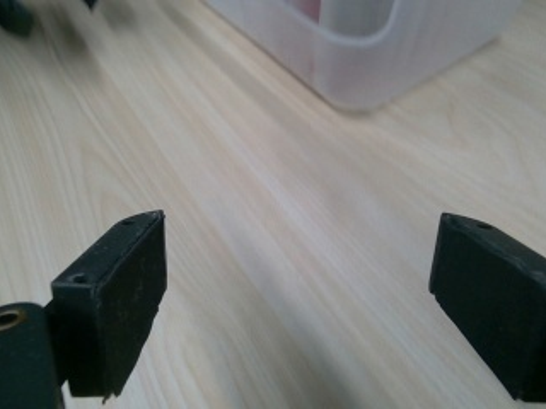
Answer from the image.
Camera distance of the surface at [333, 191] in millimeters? 182 mm.
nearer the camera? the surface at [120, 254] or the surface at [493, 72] The surface at [120, 254].
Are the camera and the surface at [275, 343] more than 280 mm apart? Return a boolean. False
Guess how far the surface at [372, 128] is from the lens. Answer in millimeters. 203 mm.
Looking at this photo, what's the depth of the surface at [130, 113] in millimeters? 230 mm.
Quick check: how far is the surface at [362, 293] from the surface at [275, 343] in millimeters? 41 mm.
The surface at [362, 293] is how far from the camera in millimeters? 153 mm.
